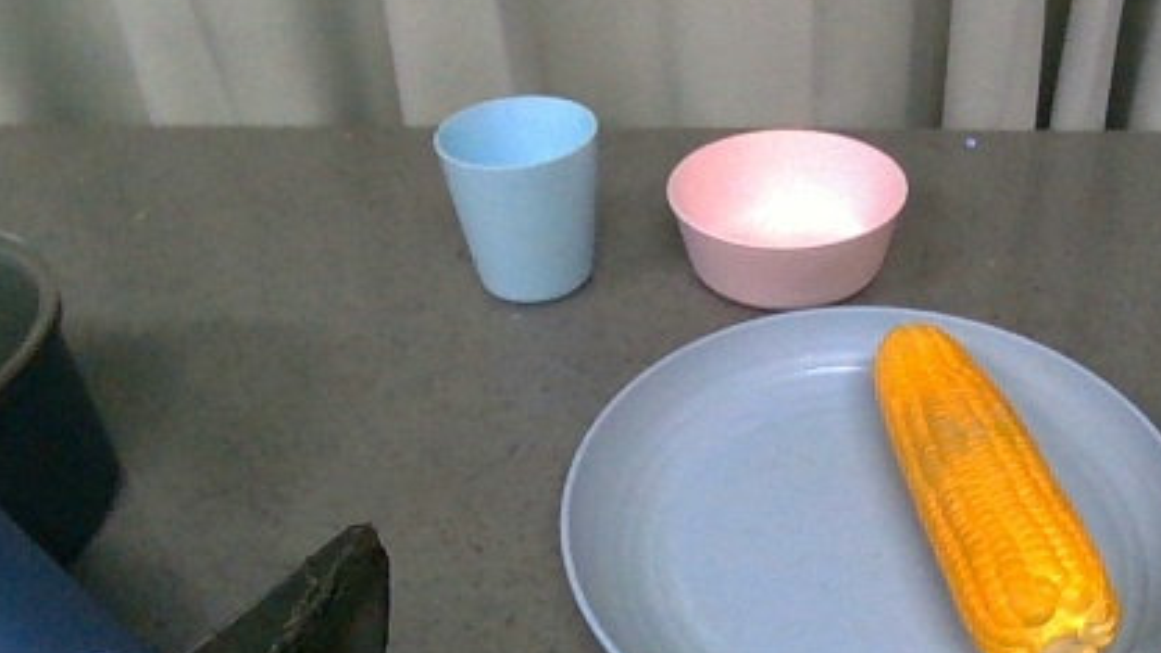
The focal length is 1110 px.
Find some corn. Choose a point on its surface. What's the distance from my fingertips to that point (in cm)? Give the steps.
Where the fingertips would meet: at (837, 550), depth: about 10.0 cm
Corn: at (990, 490), depth: about 36.6 cm
Ahead = object depth - fingertip depth = 36.6 - 10.0 = 26.6 cm
Right of the fingertips: about 7.1 cm
Down from the fingertips: about 4.0 cm
Straight-line distance = sqrt(ahead^2 + right^2 + down^2) = sqrt(26.6^2 + 7.1^2 + 4.0^2) = 27.8 cm
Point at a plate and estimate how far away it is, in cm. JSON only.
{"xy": [754, 543], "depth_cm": 40.8}
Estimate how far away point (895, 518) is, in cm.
41.7
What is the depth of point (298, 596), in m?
0.09
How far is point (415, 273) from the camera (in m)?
0.58
